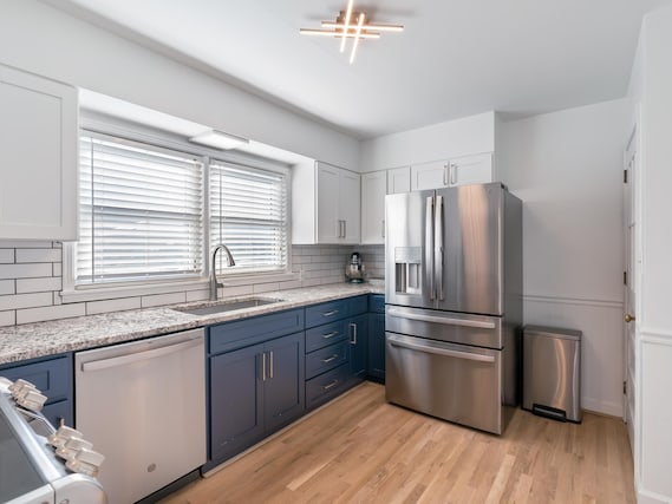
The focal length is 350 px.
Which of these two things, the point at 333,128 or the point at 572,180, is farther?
the point at 333,128

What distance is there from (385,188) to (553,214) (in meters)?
1.59

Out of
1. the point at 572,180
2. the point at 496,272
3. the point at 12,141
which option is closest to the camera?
the point at 12,141

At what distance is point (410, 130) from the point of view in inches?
141

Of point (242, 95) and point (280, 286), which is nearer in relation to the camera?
point (242, 95)

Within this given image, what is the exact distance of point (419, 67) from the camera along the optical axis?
235cm

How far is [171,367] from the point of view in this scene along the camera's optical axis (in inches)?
75.0

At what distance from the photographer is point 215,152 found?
2.89m

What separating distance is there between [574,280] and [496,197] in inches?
46.9

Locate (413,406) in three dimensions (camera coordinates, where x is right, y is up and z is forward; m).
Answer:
(0.64, -1.27, 2.89)

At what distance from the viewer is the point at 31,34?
67.5 inches

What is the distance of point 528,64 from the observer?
230cm

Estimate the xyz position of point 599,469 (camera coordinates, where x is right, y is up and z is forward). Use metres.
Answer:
(1.60, -1.32, 2.13)

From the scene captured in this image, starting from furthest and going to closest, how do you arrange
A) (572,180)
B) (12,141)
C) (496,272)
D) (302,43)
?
(572,180)
(496,272)
(302,43)
(12,141)

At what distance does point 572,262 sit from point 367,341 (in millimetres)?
1931

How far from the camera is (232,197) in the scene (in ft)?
10.1

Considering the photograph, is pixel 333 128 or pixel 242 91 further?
pixel 333 128

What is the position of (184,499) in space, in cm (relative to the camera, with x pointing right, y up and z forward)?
(-81, -134, 191)

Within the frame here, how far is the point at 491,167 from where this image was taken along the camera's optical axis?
306 cm

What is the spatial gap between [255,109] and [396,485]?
2754mm

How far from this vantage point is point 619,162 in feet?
9.17

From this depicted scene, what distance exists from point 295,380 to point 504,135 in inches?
112

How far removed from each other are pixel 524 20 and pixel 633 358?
2.13 metres
